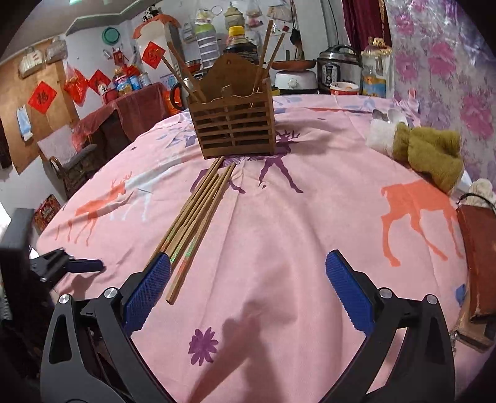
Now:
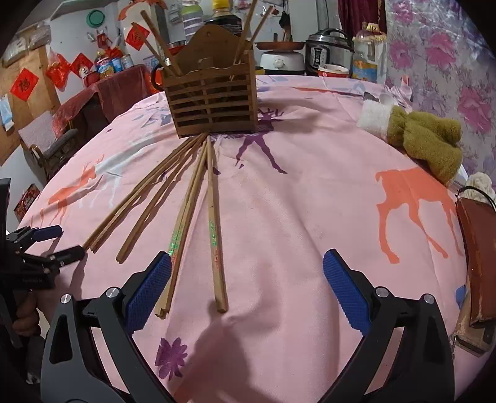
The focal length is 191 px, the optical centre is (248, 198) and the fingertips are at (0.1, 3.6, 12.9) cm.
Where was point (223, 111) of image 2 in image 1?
[245, 135]
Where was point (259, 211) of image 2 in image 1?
[280, 224]
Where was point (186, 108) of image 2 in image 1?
[211, 132]
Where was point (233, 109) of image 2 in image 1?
[254, 133]
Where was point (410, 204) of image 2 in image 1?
[412, 214]
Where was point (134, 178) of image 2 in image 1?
[165, 195]
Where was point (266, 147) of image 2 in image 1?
[285, 168]
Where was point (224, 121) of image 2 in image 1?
[246, 144]
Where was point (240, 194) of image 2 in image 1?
[263, 210]
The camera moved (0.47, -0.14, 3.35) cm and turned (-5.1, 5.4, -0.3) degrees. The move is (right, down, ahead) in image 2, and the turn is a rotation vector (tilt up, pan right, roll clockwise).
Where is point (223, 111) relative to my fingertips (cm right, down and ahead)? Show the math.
Match in image 1: (245, 135)
Lens distortion: small
With the camera's turn undone = (245, 135) rotated by (5.1, -5.4, 0.3) degrees = (227, 115)
Shift in x = 227 − 223 = 4 px, too small to triangulate
Depth ≈ 28.0 cm
Right of the camera ≈ -3.8 cm
Down from the camera ≈ -13.8 cm
From the fingertips = (right, down, depth) − fingertips = (-3.8, -13.8, 28.0) − (0.1, 3.6, 12.9) = (-3.9, -17.4, 15.1) cm
Between the fingers? no
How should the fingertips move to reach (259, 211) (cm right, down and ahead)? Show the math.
Match in image 1: (280, 224)
Lens distortion: small
With the camera's turn undone = (280, 224) rotated by (5.1, -5.4, 0.3) degrees = (261, 207)
Shift in y = 207 − 211 = -4 px, too small to triangulate
Depth ≈ 17.6 cm
Right of the camera = (x − centre x) × depth / focal length = (259 − 248) × 17.6 / 191 = 1.0 cm
Down from the camera = (y − centre y) × depth / focal length = (211 − 198) × 17.6 / 191 = 1.2 cm
From the fingertips = (right, down, depth) − fingertips = (1.0, 1.2, 17.6) − (0.1, 3.6, 12.9) = (0.9, -2.4, 4.7) cm
Between the fingers? no
